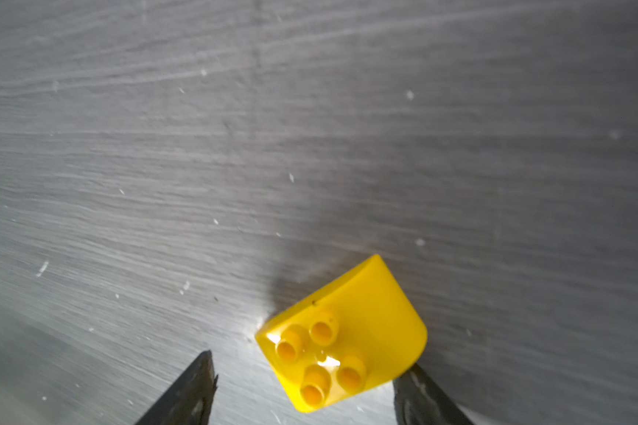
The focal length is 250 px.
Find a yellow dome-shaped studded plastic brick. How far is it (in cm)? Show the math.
Pixel: (343, 343)
Endpoints: (280, 381), (409, 301)
Size in pixels = sqrt((409 - 280)**2 + (381 - 301)**2) = 152 px
Real size ~ 5.4 cm
Distance from the camera = focal length * real size / size in pixels = 250 * 5.4 / 152 = 8.9 cm
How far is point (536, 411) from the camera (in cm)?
8.1
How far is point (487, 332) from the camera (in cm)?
8.4
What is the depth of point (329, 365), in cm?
8.4
